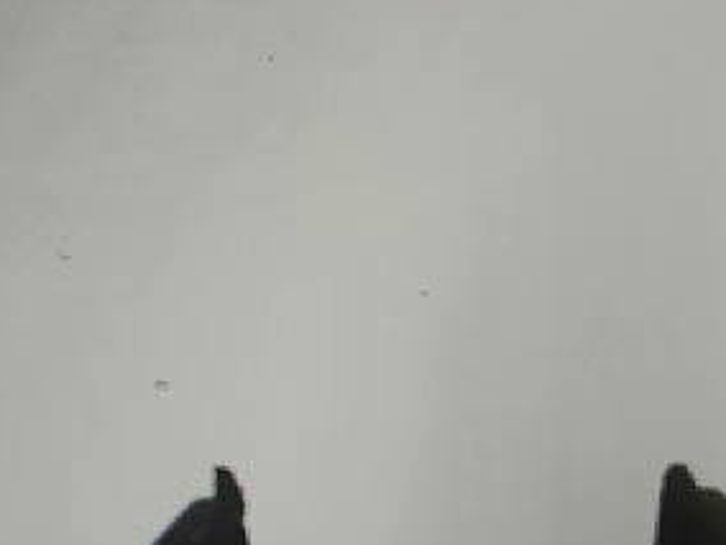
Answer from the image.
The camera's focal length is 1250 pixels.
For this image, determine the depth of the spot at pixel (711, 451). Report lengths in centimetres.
37 cm
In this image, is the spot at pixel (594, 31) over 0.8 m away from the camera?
no
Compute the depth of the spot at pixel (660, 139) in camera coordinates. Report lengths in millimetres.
438 mm
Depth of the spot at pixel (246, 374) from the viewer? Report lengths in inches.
15 in
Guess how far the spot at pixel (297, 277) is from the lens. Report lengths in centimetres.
40 cm
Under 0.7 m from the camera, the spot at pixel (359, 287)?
yes
